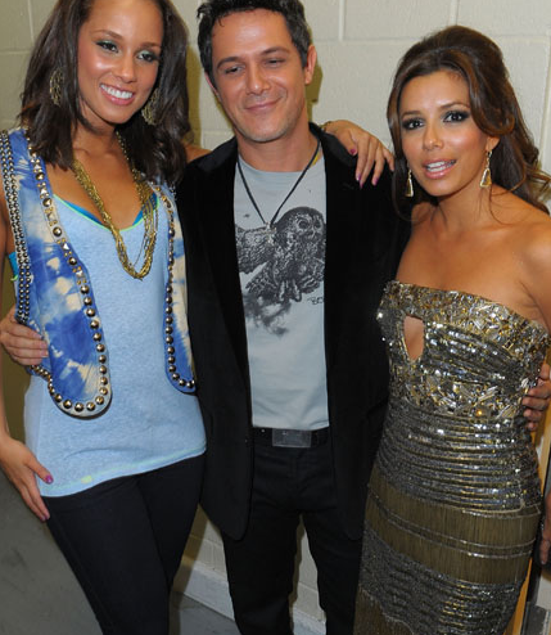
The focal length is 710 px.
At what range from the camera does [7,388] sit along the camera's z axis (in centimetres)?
328

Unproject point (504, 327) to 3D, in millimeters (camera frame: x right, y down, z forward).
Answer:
(433, 18, 1339)

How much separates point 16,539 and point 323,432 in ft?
6.12

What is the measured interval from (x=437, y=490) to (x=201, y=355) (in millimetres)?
606

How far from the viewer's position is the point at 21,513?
10.2 ft

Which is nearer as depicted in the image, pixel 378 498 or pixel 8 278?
pixel 378 498

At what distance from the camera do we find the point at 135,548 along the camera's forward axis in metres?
1.50

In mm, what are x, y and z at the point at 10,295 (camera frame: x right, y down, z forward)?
(-1148, -97, 3080)

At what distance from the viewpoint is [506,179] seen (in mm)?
1461

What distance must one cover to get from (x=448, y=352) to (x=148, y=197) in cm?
72

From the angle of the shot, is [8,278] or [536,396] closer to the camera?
[536,396]

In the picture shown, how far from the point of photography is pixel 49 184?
55.5 inches

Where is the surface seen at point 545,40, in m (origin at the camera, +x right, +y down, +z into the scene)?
(0.58, -0.60, 1.53)

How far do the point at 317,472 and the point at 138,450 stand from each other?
0.43 m

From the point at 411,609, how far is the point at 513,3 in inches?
52.5

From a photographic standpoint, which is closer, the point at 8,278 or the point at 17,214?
the point at 17,214

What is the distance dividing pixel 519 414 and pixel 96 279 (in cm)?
89

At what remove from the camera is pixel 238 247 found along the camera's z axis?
162cm

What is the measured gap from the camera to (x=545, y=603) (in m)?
2.00

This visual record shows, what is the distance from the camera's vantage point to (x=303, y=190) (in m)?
1.63

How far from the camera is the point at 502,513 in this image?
140 cm
